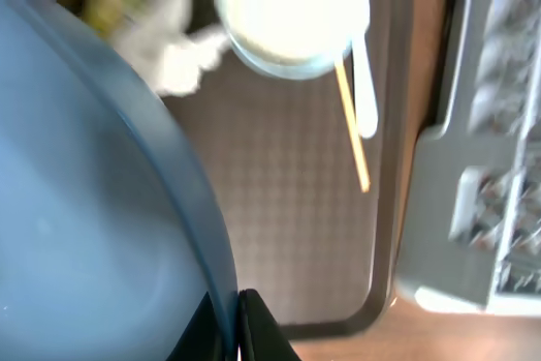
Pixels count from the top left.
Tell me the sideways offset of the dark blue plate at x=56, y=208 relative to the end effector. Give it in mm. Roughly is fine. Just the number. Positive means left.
+64
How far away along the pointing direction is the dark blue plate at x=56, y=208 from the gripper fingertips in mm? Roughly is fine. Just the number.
36
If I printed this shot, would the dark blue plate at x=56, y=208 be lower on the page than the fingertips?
no
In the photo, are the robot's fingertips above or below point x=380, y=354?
above
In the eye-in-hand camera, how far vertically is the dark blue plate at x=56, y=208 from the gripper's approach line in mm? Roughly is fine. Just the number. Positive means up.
+11
